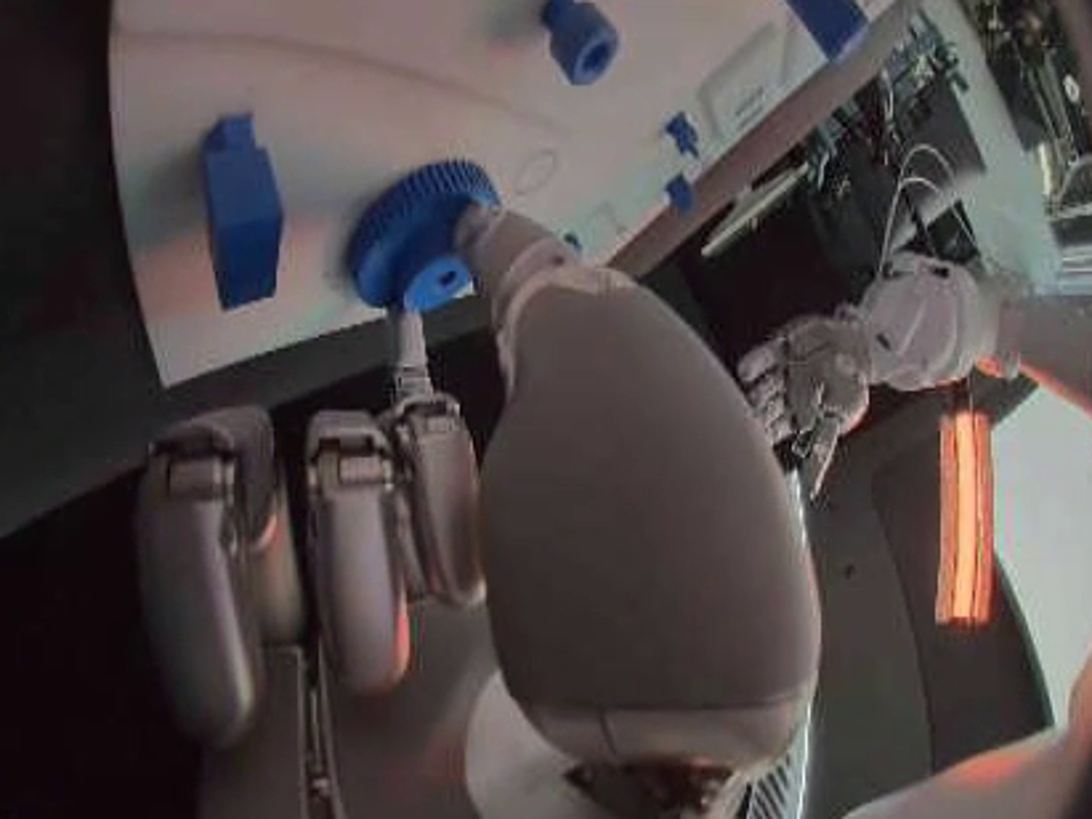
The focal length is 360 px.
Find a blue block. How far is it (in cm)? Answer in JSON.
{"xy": [243, 211], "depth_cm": 5.0}
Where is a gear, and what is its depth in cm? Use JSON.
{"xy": [418, 235], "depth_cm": 12.0}
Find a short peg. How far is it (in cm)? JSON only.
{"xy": [575, 35], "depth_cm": 5.9}
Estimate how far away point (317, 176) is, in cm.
8.1
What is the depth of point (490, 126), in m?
0.106
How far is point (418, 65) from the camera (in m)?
0.072
